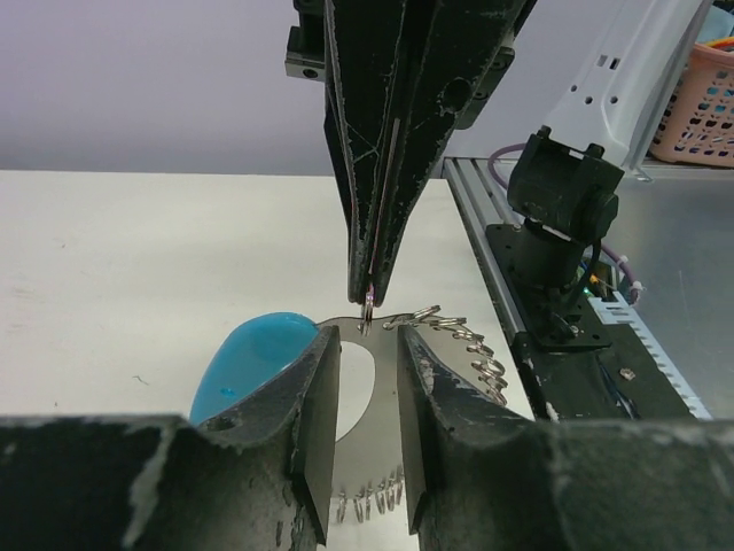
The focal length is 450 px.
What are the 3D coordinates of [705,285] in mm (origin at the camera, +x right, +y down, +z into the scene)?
(363, 12, 484)

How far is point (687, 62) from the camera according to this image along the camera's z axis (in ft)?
2.07

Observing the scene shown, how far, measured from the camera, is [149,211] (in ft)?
1.79

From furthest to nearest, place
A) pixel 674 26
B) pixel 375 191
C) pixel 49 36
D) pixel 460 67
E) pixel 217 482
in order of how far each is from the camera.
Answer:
pixel 49 36, pixel 674 26, pixel 375 191, pixel 460 67, pixel 217 482

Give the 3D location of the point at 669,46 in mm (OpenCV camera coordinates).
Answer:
(221, -170, 331)

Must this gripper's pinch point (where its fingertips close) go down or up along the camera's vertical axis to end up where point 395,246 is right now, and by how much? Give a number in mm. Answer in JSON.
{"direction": "up", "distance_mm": 29}

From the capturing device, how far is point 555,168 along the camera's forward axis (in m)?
0.37

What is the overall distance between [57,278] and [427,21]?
0.47 meters

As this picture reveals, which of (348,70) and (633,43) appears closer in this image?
(348,70)

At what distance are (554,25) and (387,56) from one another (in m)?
0.62

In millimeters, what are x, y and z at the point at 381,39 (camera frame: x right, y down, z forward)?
(2, -60, 113)

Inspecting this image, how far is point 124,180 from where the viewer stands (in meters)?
0.61

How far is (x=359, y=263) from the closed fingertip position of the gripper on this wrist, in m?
0.02

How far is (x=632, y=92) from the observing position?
0.34 m

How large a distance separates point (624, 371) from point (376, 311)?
220 millimetres

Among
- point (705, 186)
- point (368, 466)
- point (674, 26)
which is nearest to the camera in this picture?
point (368, 466)

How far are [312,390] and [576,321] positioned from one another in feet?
1.25

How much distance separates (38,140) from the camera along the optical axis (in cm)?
65.6

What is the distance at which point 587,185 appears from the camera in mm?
355

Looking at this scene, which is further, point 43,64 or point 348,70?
point 43,64

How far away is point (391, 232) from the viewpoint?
0.15 m

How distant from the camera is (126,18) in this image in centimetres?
56.8

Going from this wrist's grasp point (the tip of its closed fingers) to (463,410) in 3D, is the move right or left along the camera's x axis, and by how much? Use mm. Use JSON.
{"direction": "right", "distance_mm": 18}

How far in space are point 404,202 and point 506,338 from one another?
0.31m

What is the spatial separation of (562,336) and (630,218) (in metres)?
0.29

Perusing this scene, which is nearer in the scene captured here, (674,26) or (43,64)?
(674,26)

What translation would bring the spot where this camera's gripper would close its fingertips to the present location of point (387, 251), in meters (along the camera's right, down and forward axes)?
(0.007, -0.027, 0.002)
